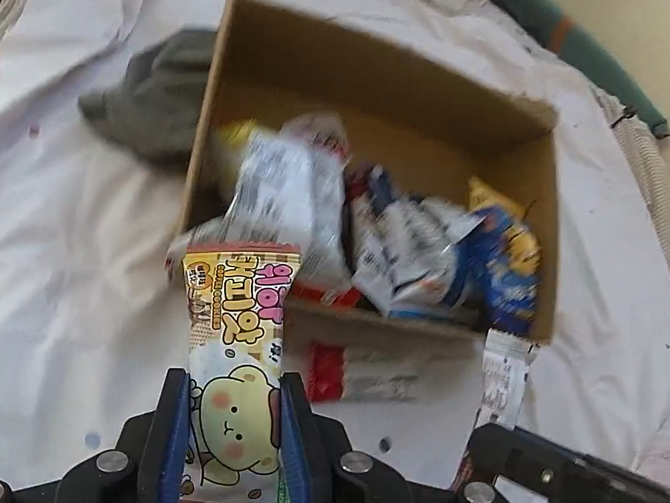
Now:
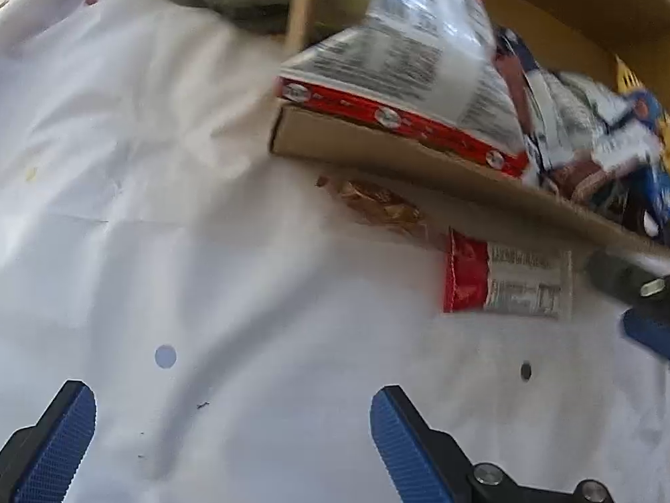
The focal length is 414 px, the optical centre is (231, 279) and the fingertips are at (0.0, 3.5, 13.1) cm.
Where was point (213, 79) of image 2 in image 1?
[130, 217]
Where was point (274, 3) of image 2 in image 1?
[180, 150]
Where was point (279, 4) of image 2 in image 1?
[185, 151]
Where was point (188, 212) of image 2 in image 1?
[107, 334]
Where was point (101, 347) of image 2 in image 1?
[45, 433]
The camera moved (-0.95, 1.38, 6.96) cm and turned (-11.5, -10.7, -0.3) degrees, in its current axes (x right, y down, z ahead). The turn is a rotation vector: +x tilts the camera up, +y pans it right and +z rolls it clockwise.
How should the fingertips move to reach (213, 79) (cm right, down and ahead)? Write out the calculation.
Match in image 1: (130, 217)
Lens distortion: too large to triangulate
Depth by eye ≈ 22.8 cm
Right of the camera ≈ -1.1 cm
Down from the camera ≈ -12.0 cm
Offset = (right, down, depth) − fingertips = (-1.1, -12.0, 22.8) − (0.0, 3.5, 13.1) = (-1.1, -15.5, 9.7) cm
Is that point where the fingertips would close? no
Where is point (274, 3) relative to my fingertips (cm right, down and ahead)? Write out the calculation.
Match in image 1: (180, 150)
Lens distortion: too large to triangulate
Depth by eye ≈ 21.8 cm
Right of the camera ≈ 2.7 cm
Down from the camera ≈ -17.5 cm
Offset = (right, down, depth) − fingertips = (2.7, -17.5, 21.8) − (0.0, 3.5, 13.1) = (2.7, -21.0, 8.7) cm
Is that point where the fingertips would close? no
